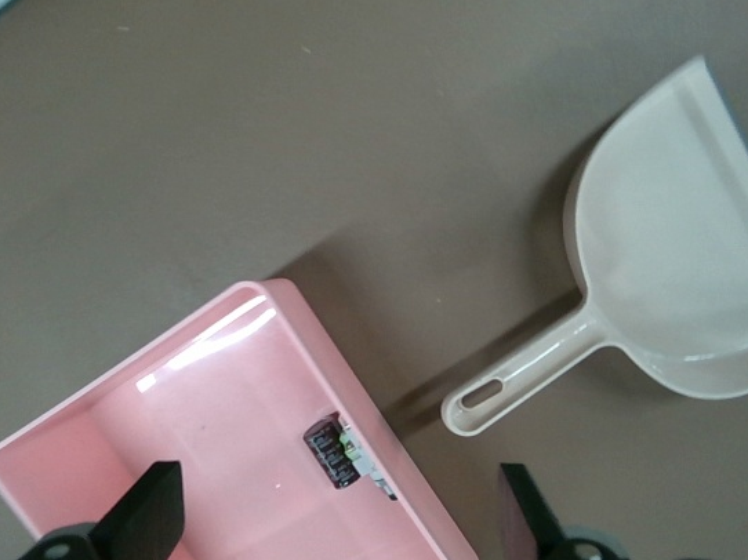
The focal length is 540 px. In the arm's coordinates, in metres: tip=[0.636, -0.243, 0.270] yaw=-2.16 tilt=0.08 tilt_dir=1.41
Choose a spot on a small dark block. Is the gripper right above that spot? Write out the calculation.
Small dark block: pixel (326, 450)
Where the gripper would land: (386, 328)
Offset right in the picture: about -0.050 m
Offset up in the picture: about -0.097 m
Picture right, in the arm's axes = (cos(yaw), sin(yaw)) = (cos(-2.16), sin(-2.16)) = (-0.556, -0.831)
Picture up, in the arm's axes = (-sin(yaw), cos(yaw)) = (0.831, -0.556)
Move = offset right * picture right + offset up * picture up = -0.050 * (-0.556, -0.831) + (-0.097) * (0.831, -0.556) = (-0.053, 0.095) m
Target = tip + move = (0.636, -0.243) + (-0.053, 0.095) = (0.583, -0.148) m
Distance to move = sqrt((-0.053)^2 + 0.095^2) = 0.109 m
Lined up (within 0.02 m)? 0.109 >= 0.02, so no
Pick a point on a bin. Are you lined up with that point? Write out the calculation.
Bin: pixel (192, 426)
Where the gripper would land: (386, 328)
Offset right in the picture: about -0.168 m
Offset up in the picture: about -0.085 m
Picture right, in the arm's axes = (cos(yaw), sin(yaw)) = (cos(-2.16), sin(-2.16)) = (-0.556, -0.831)
Picture up, in the arm's axes = (-sin(yaw), cos(yaw)) = (0.831, -0.556)
Move = offset right * picture right + offset up * picture up = -0.168 * (-0.556, -0.831) + (-0.085) * (0.831, -0.556) = (0.023, 0.187) m
Target = tip + move = (0.636, -0.243) + (0.023, 0.187) = (0.659, -0.056) m
Distance to move = sqrt(0.023^2 + 0.187^2) = 0.188 m
Lined up (within 0.02 m)? 0.188 >= 0.02, so no
